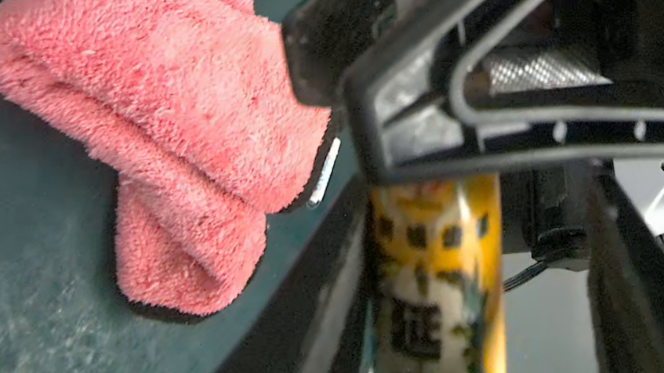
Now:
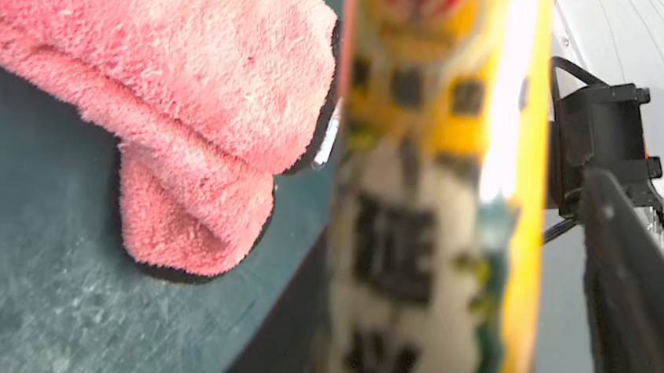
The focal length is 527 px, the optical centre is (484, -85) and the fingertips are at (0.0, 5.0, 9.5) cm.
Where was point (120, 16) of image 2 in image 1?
[138, 56]
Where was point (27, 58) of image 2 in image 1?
[43, 95]
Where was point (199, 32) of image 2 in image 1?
[208, 72]
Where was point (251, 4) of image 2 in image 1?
[255, 46]
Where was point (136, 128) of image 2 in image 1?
[143, 166]
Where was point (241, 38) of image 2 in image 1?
[246, 78]
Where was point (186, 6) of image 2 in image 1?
[197, 47]
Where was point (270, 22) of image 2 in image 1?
[272, 63]
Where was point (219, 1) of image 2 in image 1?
[227, 42]
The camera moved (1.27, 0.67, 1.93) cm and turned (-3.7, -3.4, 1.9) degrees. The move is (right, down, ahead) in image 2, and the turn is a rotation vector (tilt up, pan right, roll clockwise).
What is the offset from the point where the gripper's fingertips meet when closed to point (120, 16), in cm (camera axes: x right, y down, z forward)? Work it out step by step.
In image 1: (138, 56)
Lens distortion: small
With the camera's turn undone = (138, 56) rotated by (3.7, 3.4, -1.9) degrees = (190, 26)
Parallax in x = 190 - 120 = 70 px
Pixels from centre = 190 - 484 = -294 px
Depth = (focal length × move right - pixels from centre × move ahead) / parallax = (527 × 1.27 - (-294) × 1.93) / 70 = (669.29 - (-567.42)) / 70 = 1236.71 / 70 = 17.7 cm
Right of the camera ≈ -12.2 cm
Down from the camera ≈ 3.2 cm
Offset = (right, down, depth) - fingertips = (-12.2, 3.2, 17.7) - (0.0, 5.0, 9.5) = (-12.2, -1.8, 8.2) cm
Between the fingers? no
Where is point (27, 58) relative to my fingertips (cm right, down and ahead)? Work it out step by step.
In image 1: (43, 95)
Lens distortion: small
With the camera's turn undone = (43, 95) rotated by (3.7, 3.4, -1.9) degrees = (107, 64)
Parallax in x = 107 - 27 = 80 px
Pixels from centre = 107 - 484 = -377 px
Depth = (focal length × move right - pixels from centre × move ahead) / parallax = (527 × 1.27 - (-377) × 1.93) / 80 = (669.29 - (-727.61)) / 80 = 1396.9 / 80 = 17.5 cm
Right of the camera ≈ -15.2 cm
Down from the camera ≈ 4.5 cm
Offset = (right, down, depth) - fingertips = (-15.2, 4.5, 17.5) - (0.0, 5.0, 9.5) = (-15.2, -0.5, 8.0) cm
Between the fingers? no
